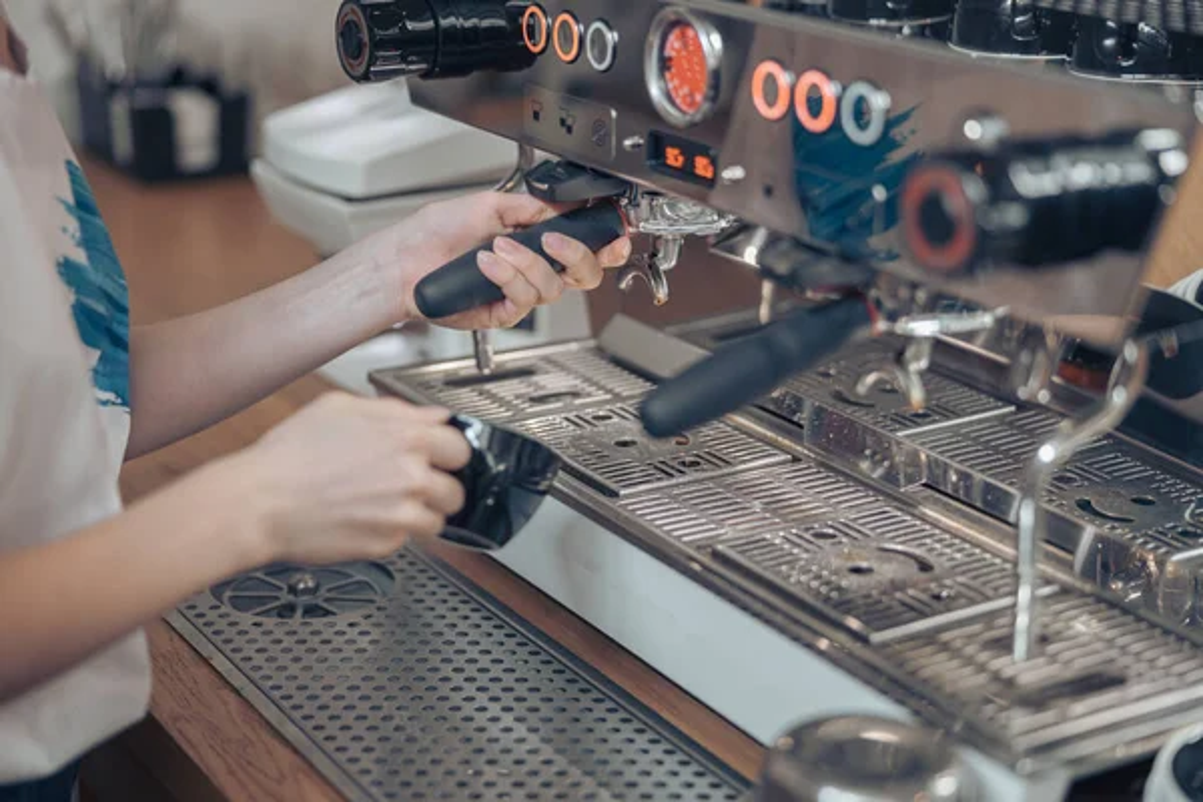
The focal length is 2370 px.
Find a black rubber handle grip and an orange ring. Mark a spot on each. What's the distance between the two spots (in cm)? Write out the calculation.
Black rubber handle grip: pixel (750, 367), depth ≈ 111.7 cm
Orange ring: pixel (961, 217), depth ≈ 102.0 cm
Difference across the image ≈ 10.6 cm
Depth difference = 111.7 - 102.0 = 9.7 cm
Straight-line distance = √(difference across the image² + depth difference²) = √(10.6² + 9.7²) = 14.4 cm
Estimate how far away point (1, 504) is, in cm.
122.3
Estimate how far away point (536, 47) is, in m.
1.318
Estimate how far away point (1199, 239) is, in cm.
144.6
